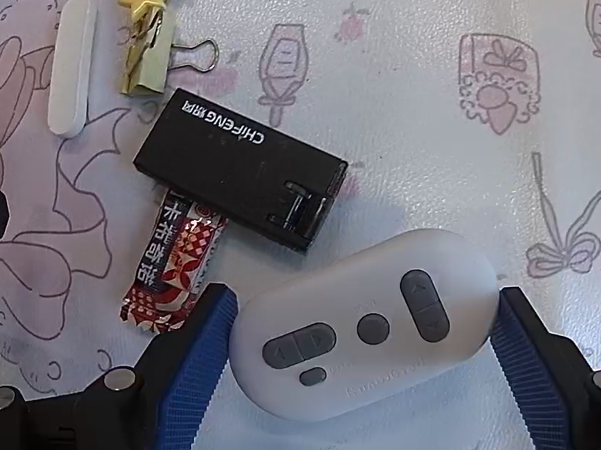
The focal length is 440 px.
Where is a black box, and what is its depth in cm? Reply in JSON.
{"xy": [222, 159], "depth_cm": 13.9}
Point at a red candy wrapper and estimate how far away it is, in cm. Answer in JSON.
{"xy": [163, 294], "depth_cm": 13.7}
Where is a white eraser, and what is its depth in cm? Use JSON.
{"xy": [75, 21], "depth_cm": 15.8}
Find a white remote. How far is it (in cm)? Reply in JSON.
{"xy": [388, 317], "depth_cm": 10.3}
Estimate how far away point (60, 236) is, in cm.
14.6
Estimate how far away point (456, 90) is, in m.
0.15
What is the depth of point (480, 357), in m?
0.14
